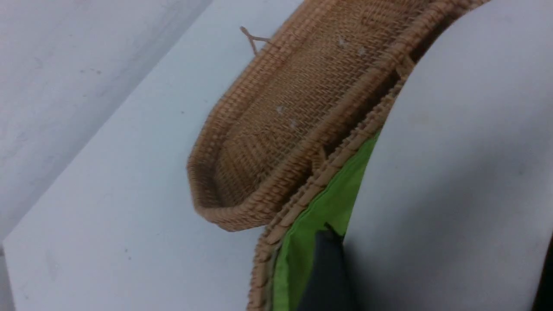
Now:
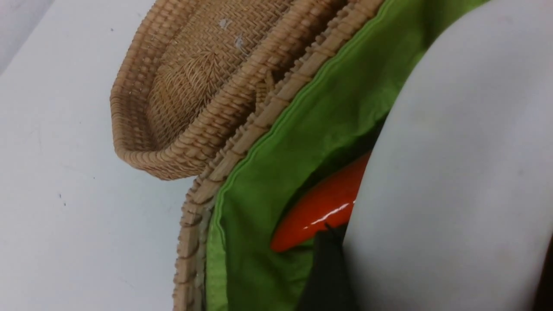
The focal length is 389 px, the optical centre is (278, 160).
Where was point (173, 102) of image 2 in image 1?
[237, 169]
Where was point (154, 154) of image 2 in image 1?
[231, 209]
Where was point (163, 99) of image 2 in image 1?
[228, 167]
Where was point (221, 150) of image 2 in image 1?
[286, 204]
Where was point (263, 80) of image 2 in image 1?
[317, 152]
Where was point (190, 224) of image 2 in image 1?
[263, 260]
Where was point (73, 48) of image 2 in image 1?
[147, 126]
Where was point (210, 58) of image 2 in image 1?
[269, 135]
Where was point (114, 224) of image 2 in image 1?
[173, 276]
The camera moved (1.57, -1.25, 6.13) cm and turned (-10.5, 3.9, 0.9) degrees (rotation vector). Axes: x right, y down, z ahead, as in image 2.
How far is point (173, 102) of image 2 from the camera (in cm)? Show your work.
Match in image 1: (237, 169)
Lens distortion: small
Corrected for the turn = (237, 169) rotated by (10.5, -3.9, -0.9) degrees = (209, 98)
Parallax in x = 209 - 173 = 36 px
Pixels from centre = 209 - 278 = -69 px
Depth = (focal length * move right - pixels from centre * move ahead) / parallax = (389 * 1.57 - (-69) * 6.13) / 36 = (610.73 - (-422.97)) / 36 = 1033.7 / 36 = 28.7 cm
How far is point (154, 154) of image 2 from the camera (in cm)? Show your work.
Match in image 1: (231, 209)
Lens distortion: small
Corrected for the turn = (231, 209) rotated by (10.5, -3.9, -0.9) degrees = (204, 138)
Parallax in x = 204 - 154 = 50 px
Pixels from centre = 204 - 278 = -74 px
Depth = (focal length * move right - pixels from centre * move ahead) / parallax = (389 * 1.57 - (-74) * 6.13) / 50 = (610.73 - (-453.62)) / 50 = 1064.35 / 50 = 21.3 cm
